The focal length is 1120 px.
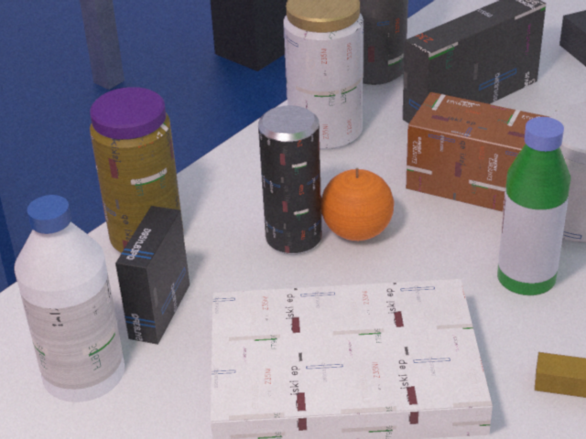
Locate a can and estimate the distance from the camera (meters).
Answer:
[290, 178], 0.971 meters

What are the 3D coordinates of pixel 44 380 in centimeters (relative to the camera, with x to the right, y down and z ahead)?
(-20.1, 13.0, 89.9)

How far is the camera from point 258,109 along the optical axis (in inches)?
116.20

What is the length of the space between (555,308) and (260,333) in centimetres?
25.8

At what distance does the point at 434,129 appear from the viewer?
1047 millimetres

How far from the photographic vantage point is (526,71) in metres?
1.227

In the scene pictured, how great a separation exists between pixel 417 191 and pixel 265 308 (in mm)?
246

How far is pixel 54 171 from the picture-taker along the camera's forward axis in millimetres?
2762

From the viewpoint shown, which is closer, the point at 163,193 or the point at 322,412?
the point at 322,412

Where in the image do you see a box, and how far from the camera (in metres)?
[475, 55], 1.160 metres

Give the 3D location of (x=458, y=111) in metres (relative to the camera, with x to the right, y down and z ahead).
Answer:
(0.158, -0.104, 1.070)

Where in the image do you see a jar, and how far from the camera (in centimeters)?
(133, 158), 95.7 centimeters

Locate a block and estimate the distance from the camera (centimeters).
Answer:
[575,376], 86.9 centimeters

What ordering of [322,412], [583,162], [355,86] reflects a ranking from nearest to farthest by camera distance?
[322,412], [583,162], [355,86]

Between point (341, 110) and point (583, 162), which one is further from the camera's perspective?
point (341, 110)

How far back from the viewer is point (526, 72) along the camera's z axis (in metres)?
1.229

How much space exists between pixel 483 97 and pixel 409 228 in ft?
0.740

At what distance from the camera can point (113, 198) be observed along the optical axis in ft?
3.249

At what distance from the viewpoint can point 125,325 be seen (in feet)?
3.161

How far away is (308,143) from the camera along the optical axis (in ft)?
3.131

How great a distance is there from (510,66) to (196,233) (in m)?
0.399
